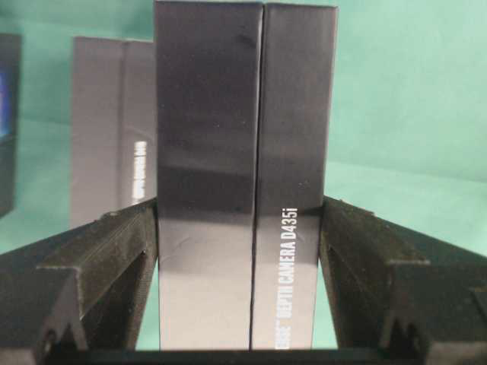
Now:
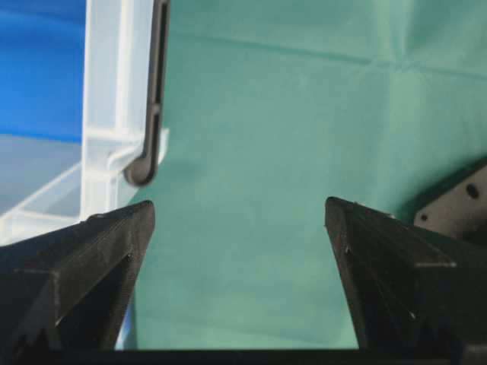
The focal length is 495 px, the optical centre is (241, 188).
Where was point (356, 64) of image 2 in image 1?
out of view
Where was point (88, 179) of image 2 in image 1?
out of view
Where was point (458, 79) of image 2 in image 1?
out of view
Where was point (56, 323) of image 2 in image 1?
on the gripper
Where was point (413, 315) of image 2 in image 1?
on the gripper
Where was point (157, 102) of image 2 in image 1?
out of view
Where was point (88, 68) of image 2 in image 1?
out of view
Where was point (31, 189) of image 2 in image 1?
out of view
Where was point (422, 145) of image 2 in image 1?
out of view
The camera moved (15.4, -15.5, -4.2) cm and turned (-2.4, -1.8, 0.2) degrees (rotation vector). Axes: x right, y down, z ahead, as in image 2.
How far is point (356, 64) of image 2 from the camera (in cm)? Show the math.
Match in image 1: out of view, so can't triangulate
Depth ≈ 37.1 cm
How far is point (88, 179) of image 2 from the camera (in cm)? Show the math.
Match in image 1: out of view, so can't triangulate
Depth ≈ 23.2 cm
